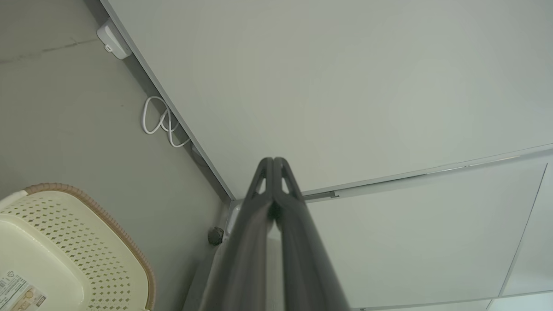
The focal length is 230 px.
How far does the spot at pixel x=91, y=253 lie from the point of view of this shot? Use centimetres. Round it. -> Roughly 41 centimetres
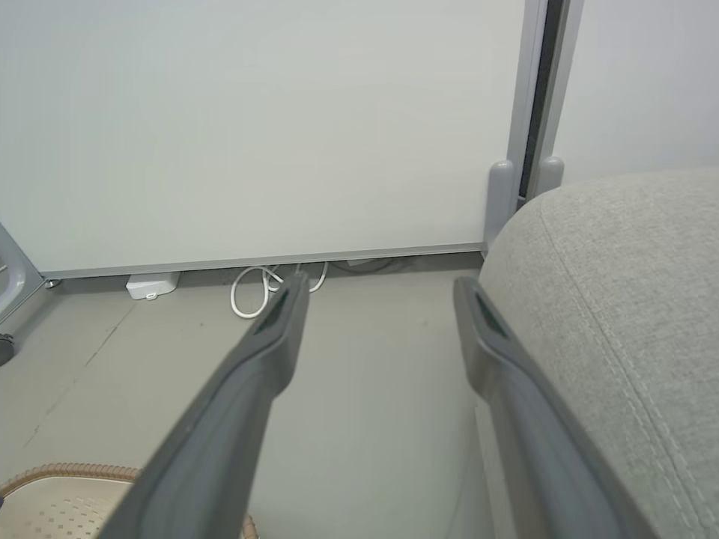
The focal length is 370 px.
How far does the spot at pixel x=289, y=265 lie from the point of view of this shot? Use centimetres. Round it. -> Roughly 82 centimetres
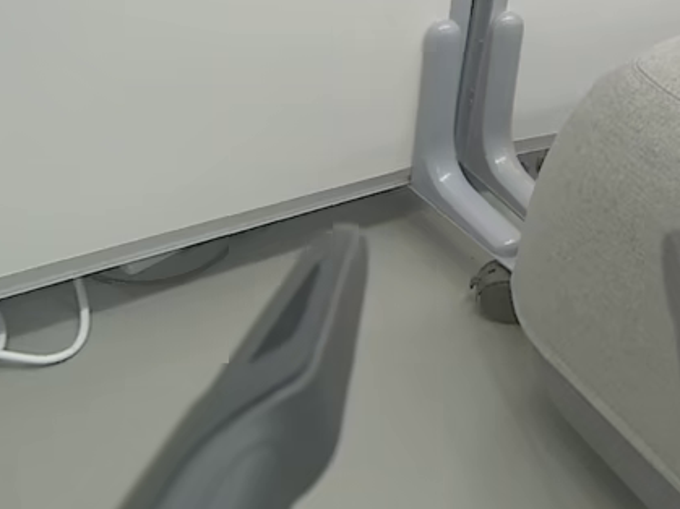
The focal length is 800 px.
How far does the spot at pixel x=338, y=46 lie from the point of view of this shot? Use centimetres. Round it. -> Roughly 71 centimetres
